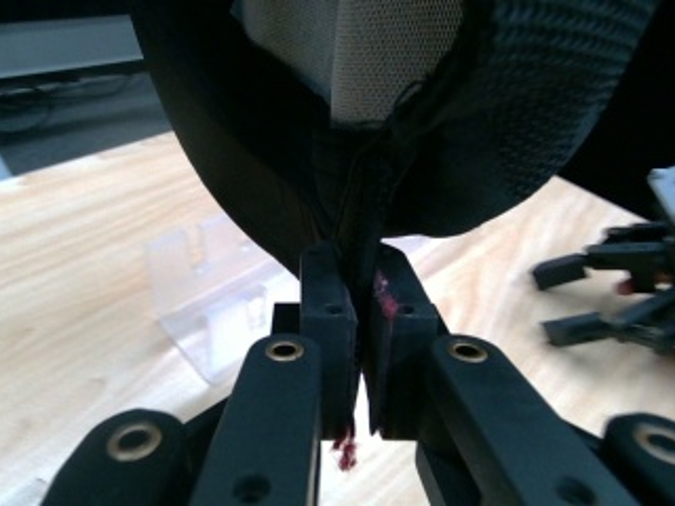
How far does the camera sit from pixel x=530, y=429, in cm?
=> 6.0 cm
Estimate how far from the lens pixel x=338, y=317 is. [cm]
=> 8.2 cm
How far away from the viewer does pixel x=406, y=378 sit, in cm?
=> 8.7 cm
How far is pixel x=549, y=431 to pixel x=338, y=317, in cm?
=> 3.7 cm
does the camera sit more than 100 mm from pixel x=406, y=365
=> Nope
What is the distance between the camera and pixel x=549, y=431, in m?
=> 0.060 m
